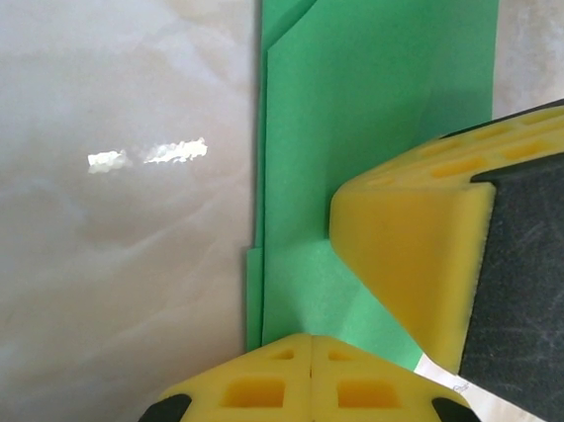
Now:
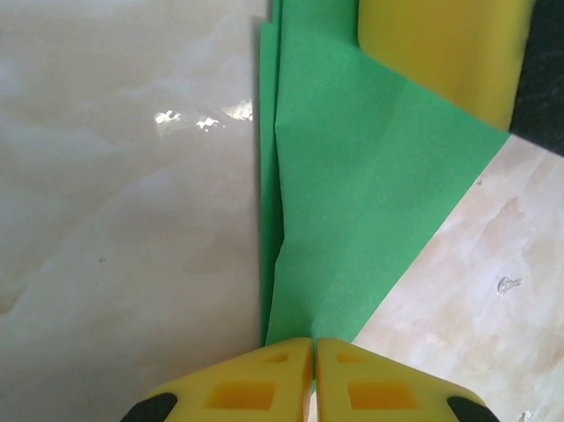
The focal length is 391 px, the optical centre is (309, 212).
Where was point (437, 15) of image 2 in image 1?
[399, 275]
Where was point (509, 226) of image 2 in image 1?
hidden
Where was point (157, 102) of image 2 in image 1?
[152, 333]
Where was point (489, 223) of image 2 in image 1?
hidden
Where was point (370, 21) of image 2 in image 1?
[338, 232]
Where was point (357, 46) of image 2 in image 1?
[327, 238]
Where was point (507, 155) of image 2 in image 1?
hidden
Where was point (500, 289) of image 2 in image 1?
hidden
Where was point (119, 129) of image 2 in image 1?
[116, 366]
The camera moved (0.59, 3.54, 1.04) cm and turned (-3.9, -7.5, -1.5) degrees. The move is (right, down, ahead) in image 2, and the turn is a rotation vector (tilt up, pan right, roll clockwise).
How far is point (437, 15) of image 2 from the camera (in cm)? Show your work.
Same point in image 1: (399, 275)
Lens distortion: small
Without the rotation = (399, 275) rotated by (3.9, 7.5, 1.5) degrees = (452, 253)
Parallax in y = 253 - 15 = 238 px
Pixels from centre = 253 - 212 = 41 px
Depth = (focal length * move down - pixels from centre * move ahead) / parallax = (391 * 3.54 - 41 * 1.04) / 238 = (1384.14 - 42.64) / 238 = 1341.5 / 238 = 5.6 cm
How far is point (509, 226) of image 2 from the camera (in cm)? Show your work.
Same point in image 1: hidden, so can't triangulate
Depth by eye: about 12.6 cm
